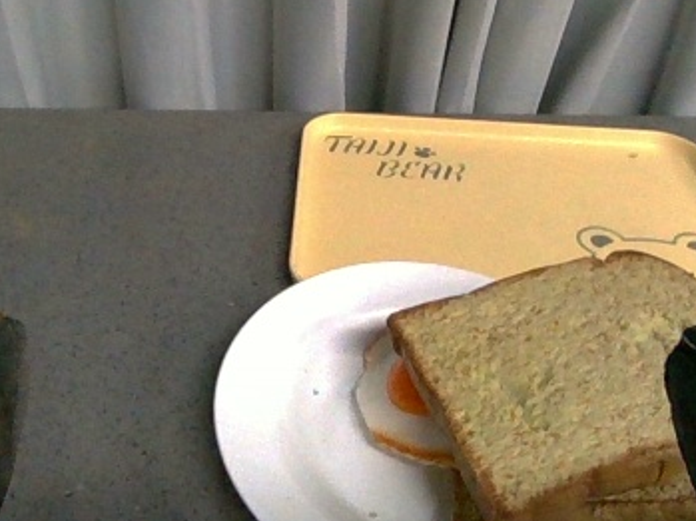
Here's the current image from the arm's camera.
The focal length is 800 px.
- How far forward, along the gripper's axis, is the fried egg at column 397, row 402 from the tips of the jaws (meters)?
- Approximately 0.20 meters.
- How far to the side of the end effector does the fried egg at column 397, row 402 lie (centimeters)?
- Roughly 5 centimeters right.
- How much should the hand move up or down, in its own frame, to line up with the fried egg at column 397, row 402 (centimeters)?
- It's 21 centimeters down.
